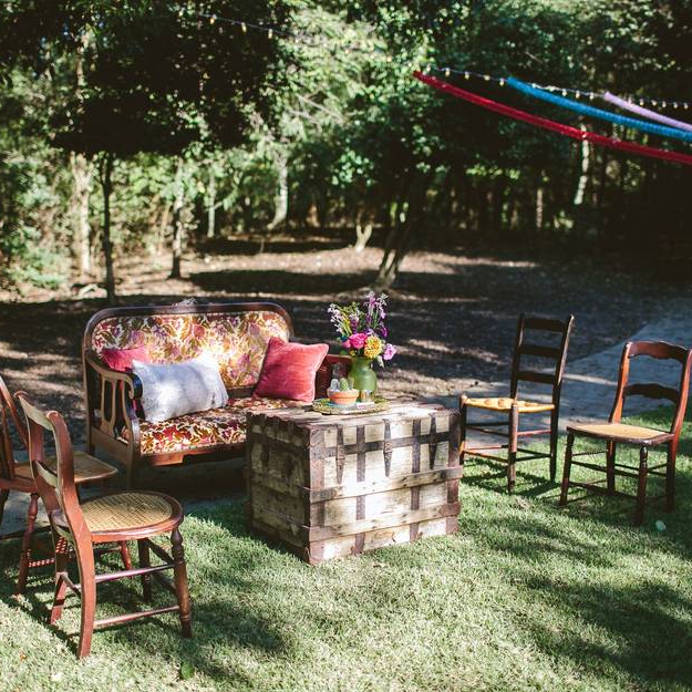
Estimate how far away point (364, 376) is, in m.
4.586
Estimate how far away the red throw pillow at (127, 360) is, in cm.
539.5
